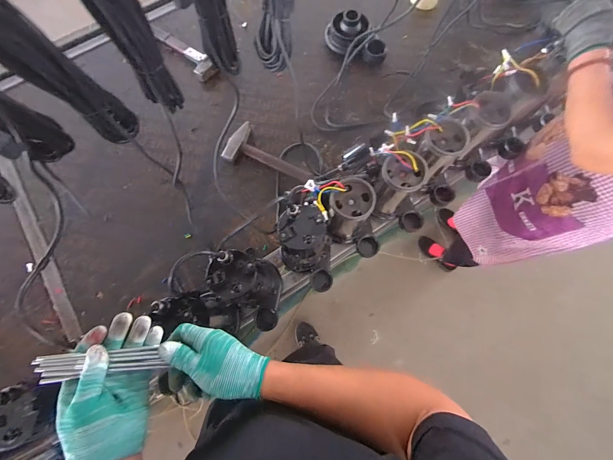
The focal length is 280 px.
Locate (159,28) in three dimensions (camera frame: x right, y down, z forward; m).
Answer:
(-0.474, -0.649, 0.887)

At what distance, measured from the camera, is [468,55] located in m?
0.892

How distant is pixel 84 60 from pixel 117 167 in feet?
1.253

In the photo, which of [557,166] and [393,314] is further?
[393,314]

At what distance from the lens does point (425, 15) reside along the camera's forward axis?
3.081ft

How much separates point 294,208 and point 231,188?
1.070 ft

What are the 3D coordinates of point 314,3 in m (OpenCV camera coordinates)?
(0.031, -0.856, 1.043)

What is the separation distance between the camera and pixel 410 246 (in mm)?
1495

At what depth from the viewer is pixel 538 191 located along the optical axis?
715 mm

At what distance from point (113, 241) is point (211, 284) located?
1.481ft

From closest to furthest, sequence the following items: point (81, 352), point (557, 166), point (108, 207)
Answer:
1. point (81, 352)
2. point (557, 166)
3. point (108, 207)

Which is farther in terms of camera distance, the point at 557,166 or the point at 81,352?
the point at 557,166

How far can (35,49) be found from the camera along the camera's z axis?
0.999ft

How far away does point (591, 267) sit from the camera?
152.6cm

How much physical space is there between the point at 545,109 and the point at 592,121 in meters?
0.341

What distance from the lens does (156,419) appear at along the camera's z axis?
4.075 feet

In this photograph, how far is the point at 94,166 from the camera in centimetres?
78.4

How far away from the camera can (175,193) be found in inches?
29.48

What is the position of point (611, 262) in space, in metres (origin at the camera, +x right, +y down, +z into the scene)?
(1.627, 0.171, 1.469)

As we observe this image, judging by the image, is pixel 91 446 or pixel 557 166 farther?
pixel 557 166

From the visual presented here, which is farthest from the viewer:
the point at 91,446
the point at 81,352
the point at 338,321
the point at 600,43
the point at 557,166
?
the point at 338,321

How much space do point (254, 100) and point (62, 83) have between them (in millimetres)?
543

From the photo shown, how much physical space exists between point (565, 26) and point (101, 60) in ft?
4.036
